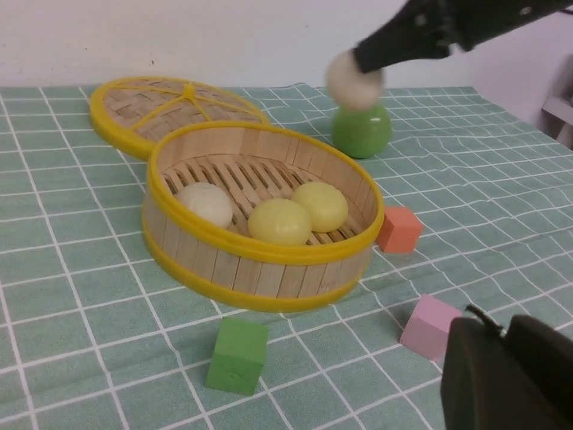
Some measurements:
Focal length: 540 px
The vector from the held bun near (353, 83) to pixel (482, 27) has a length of 5.1 inches.
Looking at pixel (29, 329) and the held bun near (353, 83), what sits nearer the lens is pixel (29, 329).
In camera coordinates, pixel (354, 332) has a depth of 17.7 inches.
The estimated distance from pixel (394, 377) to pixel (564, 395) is 13.5 inches.
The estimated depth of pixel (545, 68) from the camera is 50.9 inches.
